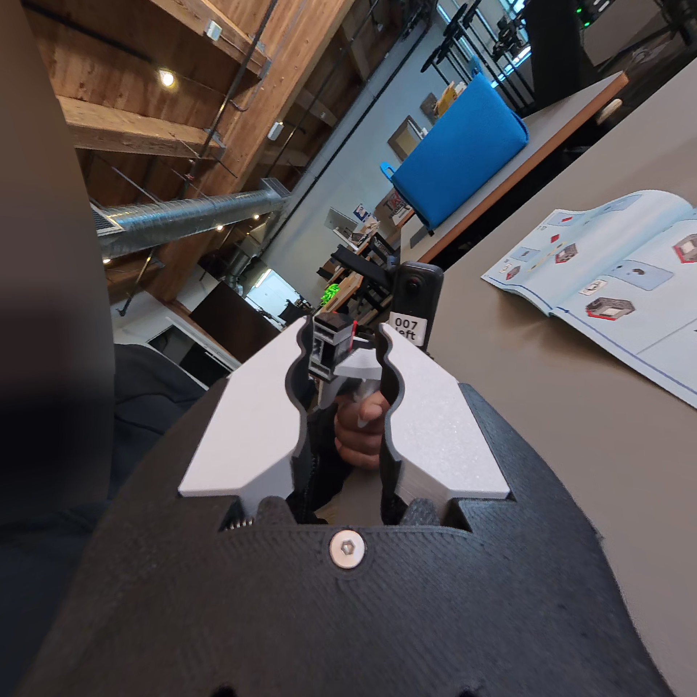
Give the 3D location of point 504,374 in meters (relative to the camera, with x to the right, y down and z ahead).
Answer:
(0.147, 0.025, 0.275)

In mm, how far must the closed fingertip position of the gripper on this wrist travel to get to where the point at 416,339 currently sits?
168

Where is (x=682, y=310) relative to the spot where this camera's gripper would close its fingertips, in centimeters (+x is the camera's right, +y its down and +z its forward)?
(21.5, -0.9, 3.4)

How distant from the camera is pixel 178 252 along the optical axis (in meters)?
4.911

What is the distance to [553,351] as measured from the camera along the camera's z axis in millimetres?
250

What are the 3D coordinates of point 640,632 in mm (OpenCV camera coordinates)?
(119, 116, 119)

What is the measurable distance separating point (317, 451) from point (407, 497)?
301 mm

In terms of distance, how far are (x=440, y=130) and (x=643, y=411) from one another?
1.122m

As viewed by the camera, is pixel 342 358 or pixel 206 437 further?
pixel 342 358

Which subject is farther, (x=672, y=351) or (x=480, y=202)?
(x=480, y=202)

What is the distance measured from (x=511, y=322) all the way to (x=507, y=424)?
0.925 feet

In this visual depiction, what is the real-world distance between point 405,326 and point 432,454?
242 millimetres

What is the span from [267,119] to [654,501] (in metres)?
5.293

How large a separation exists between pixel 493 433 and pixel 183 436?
8.1cm

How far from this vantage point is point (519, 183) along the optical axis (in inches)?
36.72

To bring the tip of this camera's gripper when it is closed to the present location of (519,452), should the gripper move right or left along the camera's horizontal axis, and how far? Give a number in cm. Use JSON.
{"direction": "right", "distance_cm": 4.4}

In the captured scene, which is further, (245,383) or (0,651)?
(0,651)

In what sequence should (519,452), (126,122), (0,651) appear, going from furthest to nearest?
(126,122)
(0,651)
(519,452)

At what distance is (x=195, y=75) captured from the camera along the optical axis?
333.7 cm

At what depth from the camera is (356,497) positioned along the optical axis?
321 mm

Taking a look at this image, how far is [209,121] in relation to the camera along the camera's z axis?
13.353ft

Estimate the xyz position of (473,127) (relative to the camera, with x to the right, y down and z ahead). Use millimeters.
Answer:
(410, -724, 961)

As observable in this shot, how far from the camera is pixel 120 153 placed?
324.3 centimetres

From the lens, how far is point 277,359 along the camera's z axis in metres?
0.103

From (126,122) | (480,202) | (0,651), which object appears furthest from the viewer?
(126,122)

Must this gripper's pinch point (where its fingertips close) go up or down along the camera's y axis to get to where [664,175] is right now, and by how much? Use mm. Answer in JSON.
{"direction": "up", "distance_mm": 157}

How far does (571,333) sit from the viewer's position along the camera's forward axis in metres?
0.249
